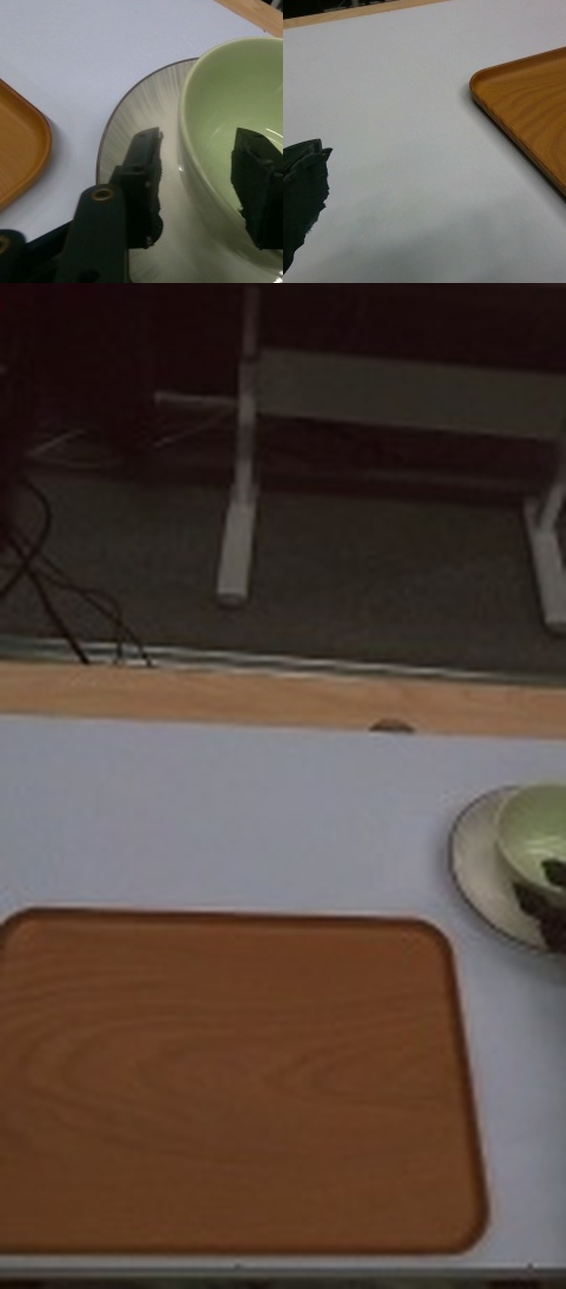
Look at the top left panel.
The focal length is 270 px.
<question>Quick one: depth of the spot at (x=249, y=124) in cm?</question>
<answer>17.8</answer>
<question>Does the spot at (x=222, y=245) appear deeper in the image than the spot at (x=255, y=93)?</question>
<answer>No</answer>
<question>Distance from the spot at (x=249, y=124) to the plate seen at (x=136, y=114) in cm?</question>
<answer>7.7</answer>
